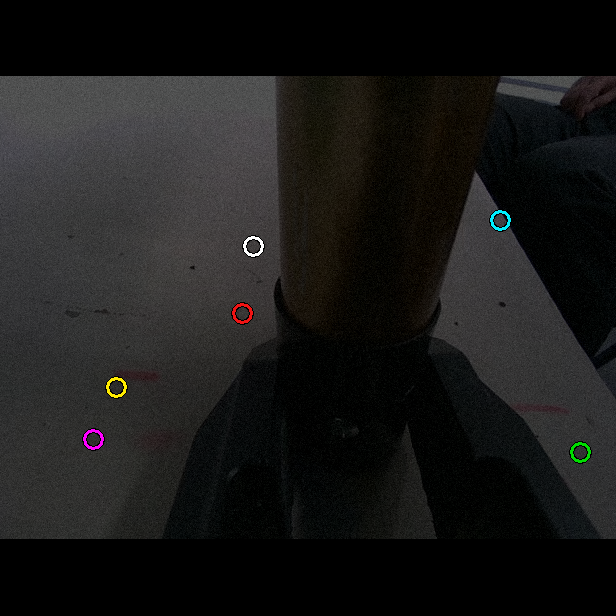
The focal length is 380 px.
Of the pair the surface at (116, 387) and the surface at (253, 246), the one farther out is the surface at (253, 246).
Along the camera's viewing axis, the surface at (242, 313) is 12 centimeters out.
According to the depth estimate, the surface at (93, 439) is 9 centimeters from the camera.
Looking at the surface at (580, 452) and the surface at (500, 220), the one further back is the surface at (500, 220).
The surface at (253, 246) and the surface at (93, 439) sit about 8 centimeters from each other.
